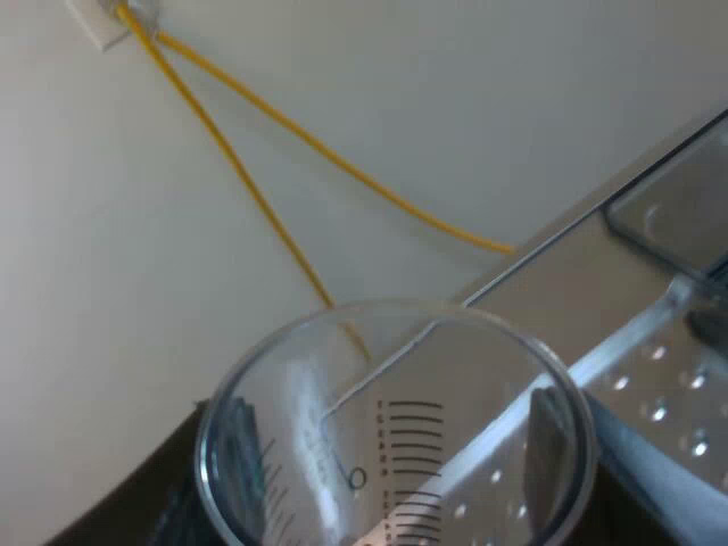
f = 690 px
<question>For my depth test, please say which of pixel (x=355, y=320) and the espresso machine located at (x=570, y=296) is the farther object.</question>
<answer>the espresso machine located at (x=570, y=296)</answer>
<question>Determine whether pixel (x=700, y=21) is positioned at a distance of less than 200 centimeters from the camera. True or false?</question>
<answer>true</answer>
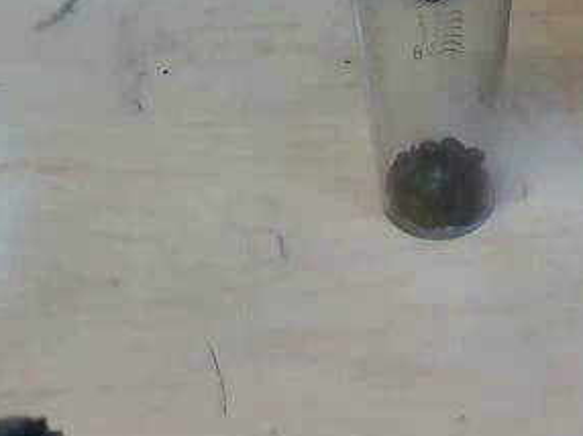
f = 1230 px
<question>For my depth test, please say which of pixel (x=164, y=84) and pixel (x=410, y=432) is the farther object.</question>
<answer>pixel (x=164, y=84)</answer>
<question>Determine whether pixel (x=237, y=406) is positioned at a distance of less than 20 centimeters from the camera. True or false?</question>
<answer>false</answer>
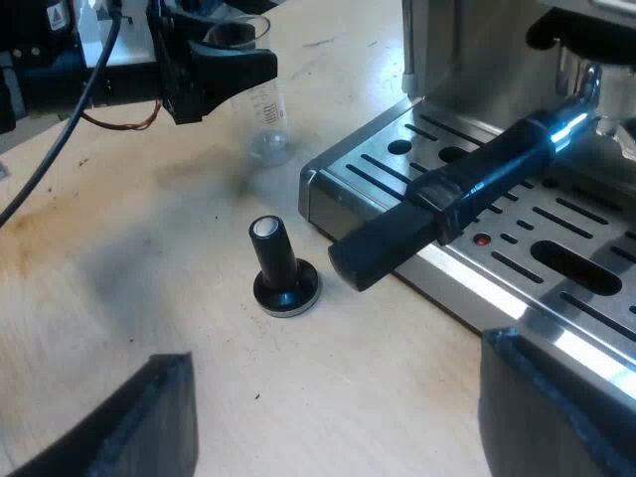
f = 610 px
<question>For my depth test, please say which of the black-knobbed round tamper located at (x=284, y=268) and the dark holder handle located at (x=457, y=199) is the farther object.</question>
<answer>the black-knobbed round tamper</answer>
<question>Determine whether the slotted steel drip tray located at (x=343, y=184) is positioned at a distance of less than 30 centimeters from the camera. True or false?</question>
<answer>false</answer>
